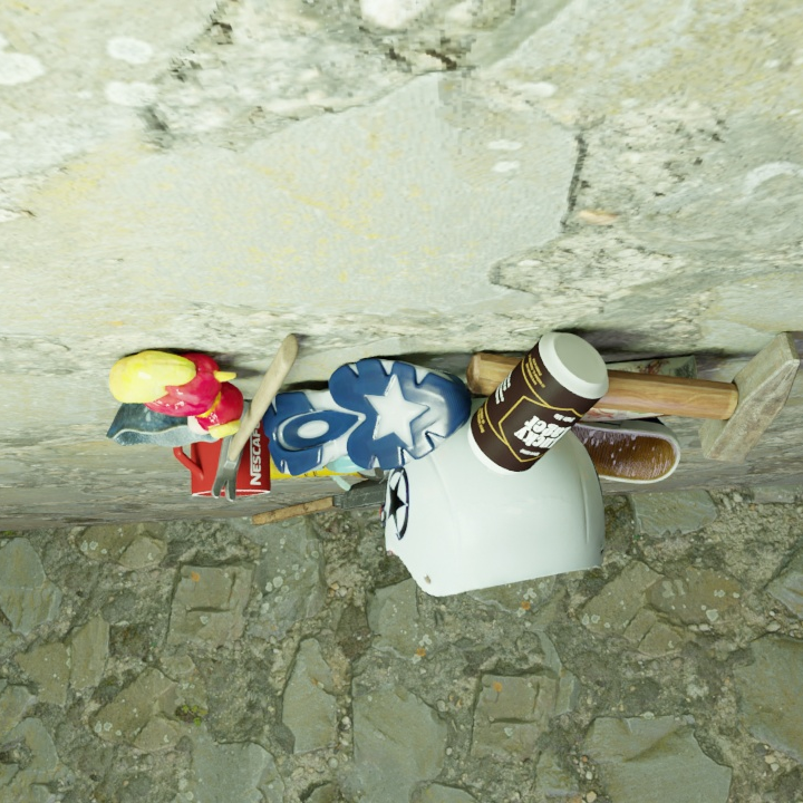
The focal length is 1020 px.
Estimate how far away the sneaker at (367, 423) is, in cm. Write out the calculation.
Edges: (263, 420), (471, 406)
Physical size across the line of sight ≈ 20.7 cm
Size in pixels = √((471 - 263)² + (420 - 406)²) = 208 px
Distance from the camera = focal length × physical size / size in pixels = 1020 × 20.7 / 208 = 101.5 cm
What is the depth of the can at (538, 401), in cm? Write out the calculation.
Edges: (591, 345), (483, 457)
Physical size across the line of sight ≈ 13.6 cm
Size in pixels = √((591 - 483)² + (457 - 345)²) = 156 px
Distance from the camera = focal length × physical size / size in pixels = 1020 × 13.6 / 156 = 88.9 cm
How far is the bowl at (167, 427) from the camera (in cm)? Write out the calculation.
Edges: (106, 435), (213, 439)
Physical size across the line of sight ≈ 10.6 cm
Size in pixels = √((213 - 106)² + (439 - 435)²) = 107 px
Distance from the camera = focal length × physical size / size in pixels = 1020 × 10.6 / 107 = 101.0 cm
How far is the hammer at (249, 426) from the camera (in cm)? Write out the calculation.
Edges: (288, 335), (217, 497)
Physical size across the line of sight ≈ 16.7 cm
Size in pixels = √((288 - 217)² + (497 - 335)²) = 177 px
Distance from the camera = focal length × physical size / size in pixels = 1020 × 16.7 / 177 = 96.2 cm
